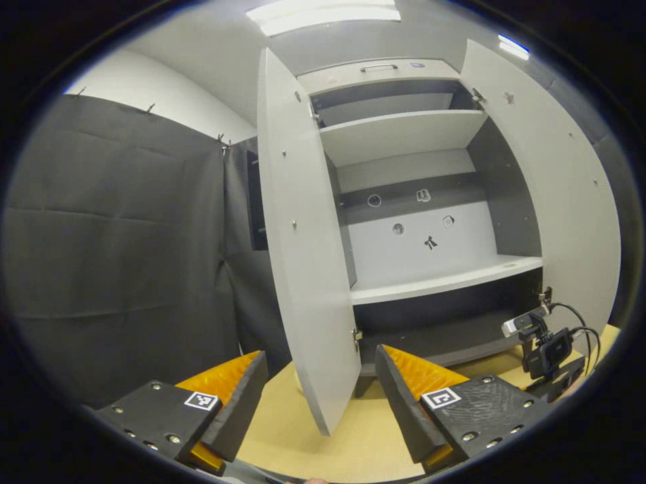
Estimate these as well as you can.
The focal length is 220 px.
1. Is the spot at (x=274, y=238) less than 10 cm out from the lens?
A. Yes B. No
B
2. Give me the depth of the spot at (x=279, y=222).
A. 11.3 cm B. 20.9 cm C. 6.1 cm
B
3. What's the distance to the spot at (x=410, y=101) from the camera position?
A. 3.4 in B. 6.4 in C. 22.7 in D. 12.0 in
C
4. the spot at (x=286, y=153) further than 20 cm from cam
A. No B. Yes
B
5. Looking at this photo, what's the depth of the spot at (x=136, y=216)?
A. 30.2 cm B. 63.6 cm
B
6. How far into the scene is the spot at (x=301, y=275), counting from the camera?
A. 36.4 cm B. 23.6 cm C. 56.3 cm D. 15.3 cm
B
